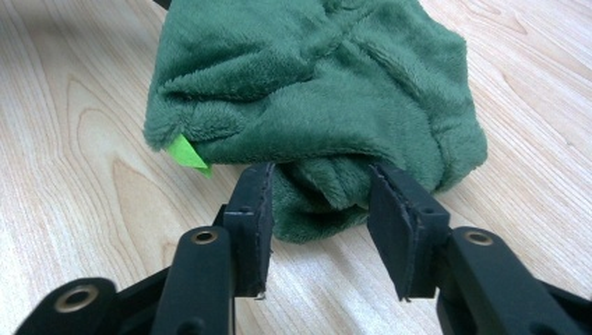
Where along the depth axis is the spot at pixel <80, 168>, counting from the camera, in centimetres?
15.9 cm
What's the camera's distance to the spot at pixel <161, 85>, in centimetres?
12.3 cm
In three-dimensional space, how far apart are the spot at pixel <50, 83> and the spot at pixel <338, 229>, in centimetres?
19.4 cm
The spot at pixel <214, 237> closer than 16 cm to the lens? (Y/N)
Y
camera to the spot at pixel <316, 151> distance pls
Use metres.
0.110 m
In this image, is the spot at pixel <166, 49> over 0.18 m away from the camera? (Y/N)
N
